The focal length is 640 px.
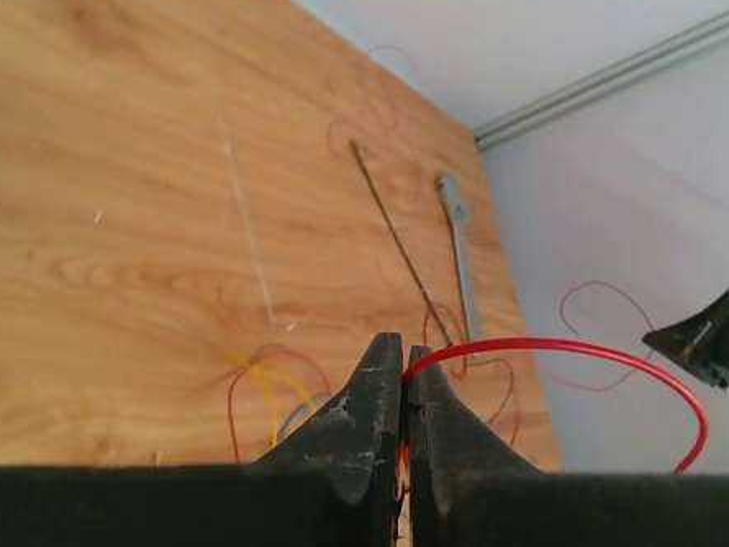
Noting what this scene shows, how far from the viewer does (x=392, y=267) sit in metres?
0.651

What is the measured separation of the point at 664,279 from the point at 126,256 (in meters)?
0.765

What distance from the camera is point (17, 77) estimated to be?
0.365m

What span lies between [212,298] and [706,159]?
2.504 ft

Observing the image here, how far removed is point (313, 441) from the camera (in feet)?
0.283

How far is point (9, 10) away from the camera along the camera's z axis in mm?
375

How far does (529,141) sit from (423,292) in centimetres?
47.0

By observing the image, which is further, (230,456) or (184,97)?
(184,97)

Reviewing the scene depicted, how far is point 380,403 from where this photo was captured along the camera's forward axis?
0.101 m

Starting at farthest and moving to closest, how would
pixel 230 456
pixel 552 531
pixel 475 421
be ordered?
1. pixel 230 456
2. pixel 475 421
3. pixel 552 531

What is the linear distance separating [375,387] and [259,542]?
77 millimetres

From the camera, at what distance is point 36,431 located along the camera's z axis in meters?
0.310

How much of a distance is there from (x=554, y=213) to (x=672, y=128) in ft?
0.695

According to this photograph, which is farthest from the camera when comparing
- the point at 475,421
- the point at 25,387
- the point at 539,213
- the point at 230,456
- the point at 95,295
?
the point at 539,213

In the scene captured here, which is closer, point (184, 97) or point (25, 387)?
point (25, 387)

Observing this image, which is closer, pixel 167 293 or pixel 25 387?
pixel 25 387

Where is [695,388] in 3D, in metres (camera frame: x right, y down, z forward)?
(0.457, 0.160, 0.853)

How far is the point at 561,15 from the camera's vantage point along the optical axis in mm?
810

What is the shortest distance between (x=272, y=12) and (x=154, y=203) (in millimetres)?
293

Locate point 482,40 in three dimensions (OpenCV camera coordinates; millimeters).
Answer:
(155, -306, 829)

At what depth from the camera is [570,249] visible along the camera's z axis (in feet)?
3.203

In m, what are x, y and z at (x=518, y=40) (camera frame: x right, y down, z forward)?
(0.207, -0.313, 0.844)

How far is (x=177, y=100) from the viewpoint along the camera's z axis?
467mm
